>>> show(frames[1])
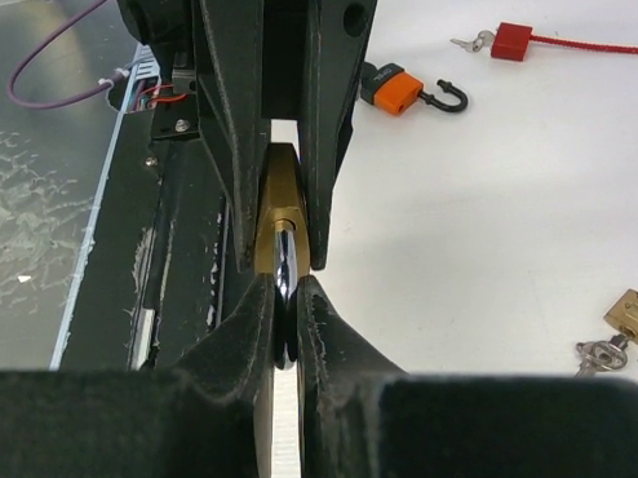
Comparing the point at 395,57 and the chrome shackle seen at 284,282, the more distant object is the point at 395,57.
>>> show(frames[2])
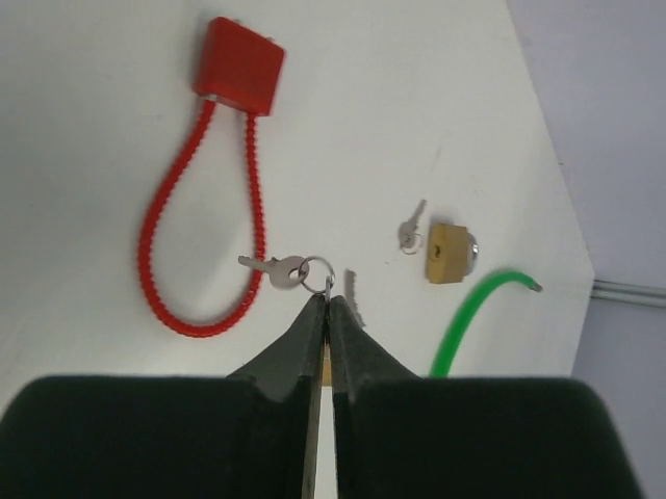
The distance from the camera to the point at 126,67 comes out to 16 centimeters.
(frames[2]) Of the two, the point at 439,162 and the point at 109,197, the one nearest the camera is the point at 109,197.
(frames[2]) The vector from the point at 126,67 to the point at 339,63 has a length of 12 centimeters.
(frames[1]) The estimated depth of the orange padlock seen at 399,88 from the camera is 47 centimeters.
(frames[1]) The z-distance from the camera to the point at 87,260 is 43 centimeters.
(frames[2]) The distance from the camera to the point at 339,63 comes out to 24 centimeters.
